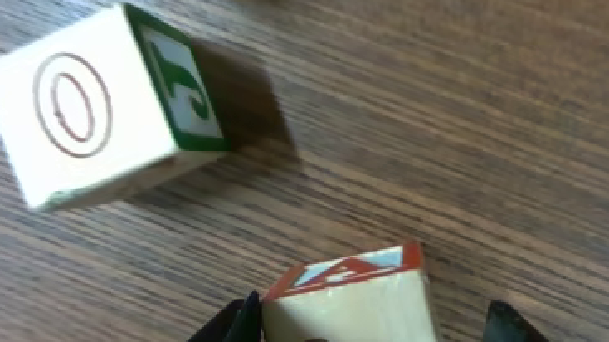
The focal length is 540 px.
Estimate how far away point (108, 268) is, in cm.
12.4
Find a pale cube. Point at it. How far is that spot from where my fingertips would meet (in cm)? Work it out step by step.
Where the fingertips would meet: at (370, 327), depth ≈ 9.5 cm
Pale cube: at (98, 98), depth ≈ 9.4 cm
Forward = object depth − fingertip depth = 9.4 − 9.5 = -0.1 cm
Right of the fingertips ≈ -4.8 cm
Down from the fingertips ≈ -4.0 cm
Distance = √(forward² + right² + down²) = √((-0.1)² + (-4.8)² + (-4.0)²) = 6.2 cm
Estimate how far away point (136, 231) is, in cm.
12.4
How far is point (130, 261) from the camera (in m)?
0.12
